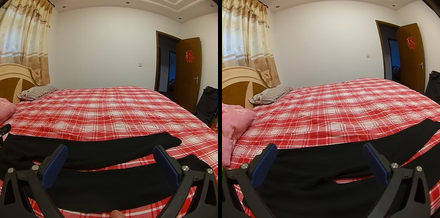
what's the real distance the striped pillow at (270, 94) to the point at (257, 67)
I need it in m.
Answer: 0.605
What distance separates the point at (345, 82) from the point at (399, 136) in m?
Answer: 1.192
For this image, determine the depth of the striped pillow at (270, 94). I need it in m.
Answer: 1.035
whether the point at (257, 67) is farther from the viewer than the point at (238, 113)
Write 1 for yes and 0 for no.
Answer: 1
